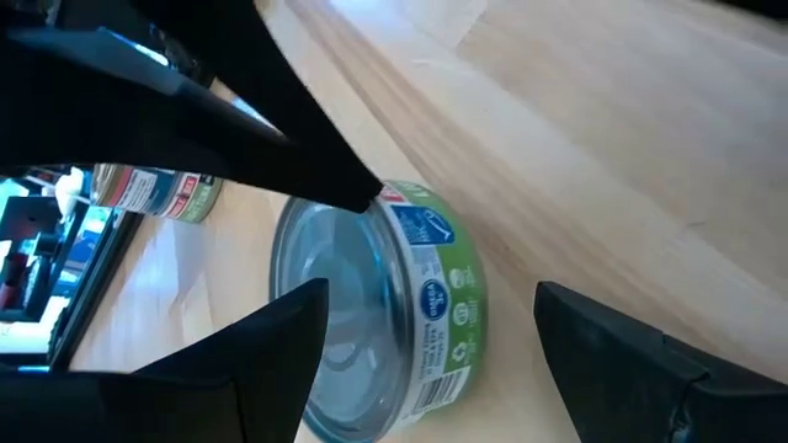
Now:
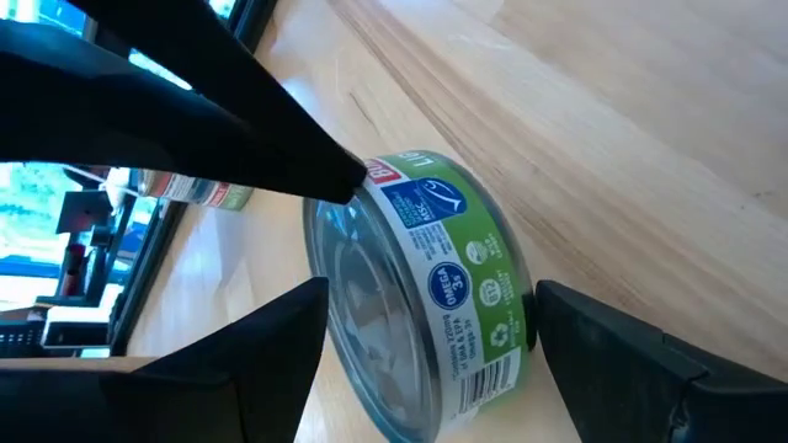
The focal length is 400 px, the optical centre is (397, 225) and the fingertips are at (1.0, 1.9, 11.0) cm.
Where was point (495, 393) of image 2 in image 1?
[439, 403]
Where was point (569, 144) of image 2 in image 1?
[524, 167]
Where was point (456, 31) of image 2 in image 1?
[421, 55]
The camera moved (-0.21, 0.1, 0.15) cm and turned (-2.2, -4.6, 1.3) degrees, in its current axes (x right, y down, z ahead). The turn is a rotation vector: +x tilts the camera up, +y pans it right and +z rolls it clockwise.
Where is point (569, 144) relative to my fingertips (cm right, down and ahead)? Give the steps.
Same point in image 1: (524, 167)
Lens distortion: small
Without the rotation = (524, 167) rotated by (2.2, 4.6, -1.3) degrees = (560, 146)
Parallax in x = 560 - 569 = -9 px, too small to triangulate
Depth by eye ≈ 13.0 cm
Right of the camera = (x - centre x) × depth / focal length = (569 - 397) × 13.0 / 400 = 5.6 cm
Down from the camera = (y - centre y) × depth / focal length = (144 - 225) × 13.0 / 400 = -2.6 cm
From the fingertips = (right, down, depth) - fingertips = (5.6, -2.6, 13.0) - (1.0, 1.9, 11.0) = (4.6, -4.5, 2.0) cm
Would the fingertips close on that exact spot? no
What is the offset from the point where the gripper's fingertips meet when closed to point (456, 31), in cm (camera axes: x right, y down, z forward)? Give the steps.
Same point in image 1: (421, 55)
Lens distortion: small
Without the rotation = (421, 55) rotated by (2.2, 4.6, -1.3) degrees = (450, 34)
Parallax in x = 450 - 456 = -6 px, too small to triangulate
Depth by eye ≈ 18.3 cm
Right of the camera = (x - centre x) × depth / focal length = (456 - 397) × 18.3 / 400 = 2.7 cm
Down from the camera = (y - centre y) × depth / focal length = (31 - 225) × 18.3 / 400 = -8.9 cm
From the fingertips = (right, down, depth) - fingertips = (2.7, -8.9, 18.3) - (1.0, 1.9, 11.0) = (1.7, -10.8, 7.3) cm
Would the fingertips close on that exact spot? no
